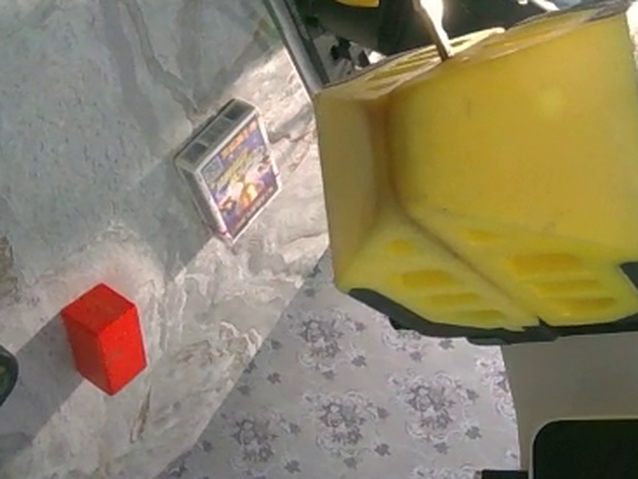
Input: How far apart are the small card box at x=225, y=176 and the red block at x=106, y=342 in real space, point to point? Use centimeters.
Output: 12.1cm
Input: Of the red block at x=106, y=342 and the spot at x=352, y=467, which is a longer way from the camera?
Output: The spot at x=352, y=467
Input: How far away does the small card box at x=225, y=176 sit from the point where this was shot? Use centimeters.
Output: 43.9cm
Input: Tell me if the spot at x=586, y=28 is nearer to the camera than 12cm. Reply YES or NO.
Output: YES
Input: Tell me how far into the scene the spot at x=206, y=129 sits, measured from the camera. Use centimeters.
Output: 42.7cm
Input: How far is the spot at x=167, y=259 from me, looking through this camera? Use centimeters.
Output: 46.5cm
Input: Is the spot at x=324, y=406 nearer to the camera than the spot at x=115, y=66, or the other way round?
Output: The spot at x=115, y=66
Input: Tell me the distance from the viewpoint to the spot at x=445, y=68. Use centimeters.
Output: 8.0cm
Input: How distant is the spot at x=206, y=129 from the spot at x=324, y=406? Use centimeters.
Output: 33.9cm
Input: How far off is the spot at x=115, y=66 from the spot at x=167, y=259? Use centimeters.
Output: 15.3cm
